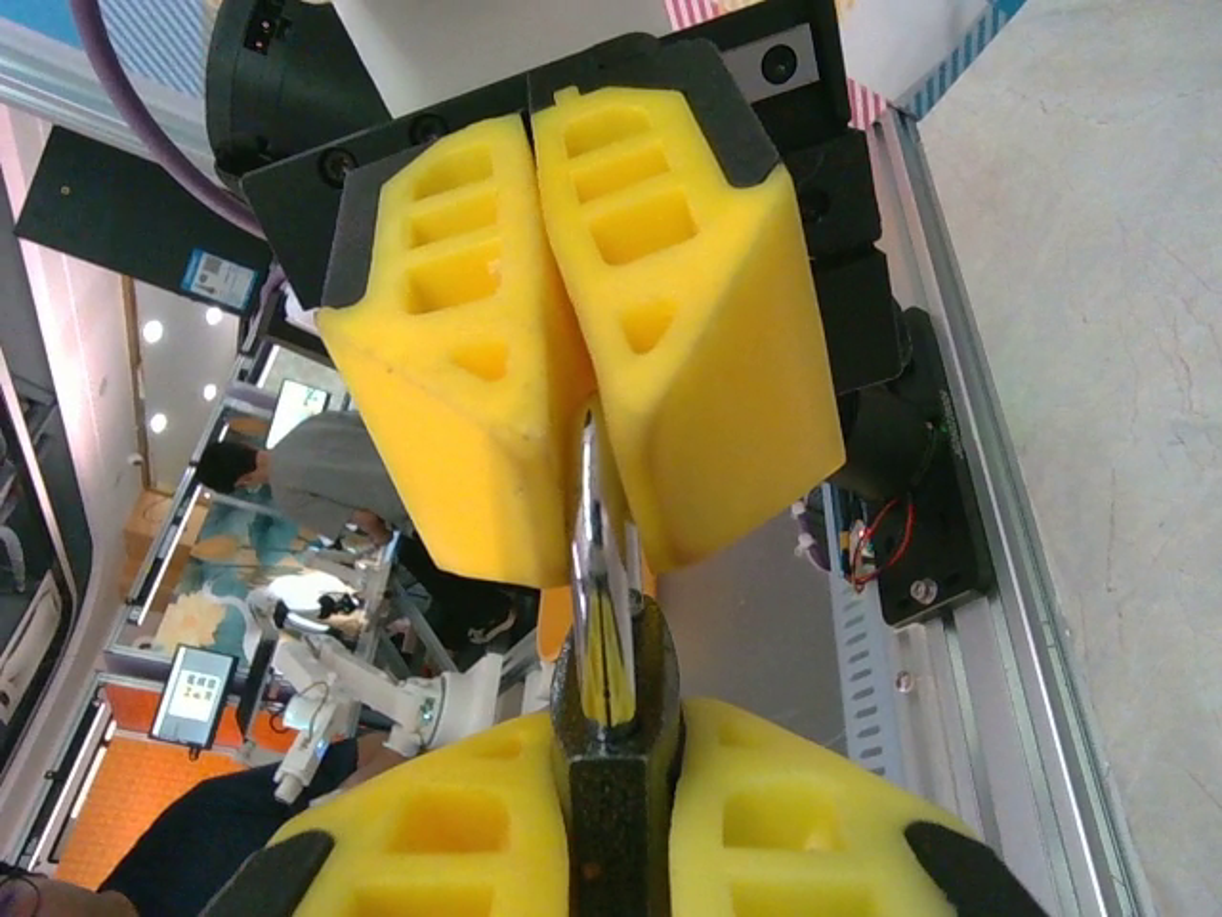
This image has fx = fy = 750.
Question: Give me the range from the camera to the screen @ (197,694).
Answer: The image puts the screen @ (197,694) at a depth of 2.73 meters.

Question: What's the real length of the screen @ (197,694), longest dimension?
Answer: In the real world, the longest dimension of the screen @ (197,694) is about 0.34 meters.

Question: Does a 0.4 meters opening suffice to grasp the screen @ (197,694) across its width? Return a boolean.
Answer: True

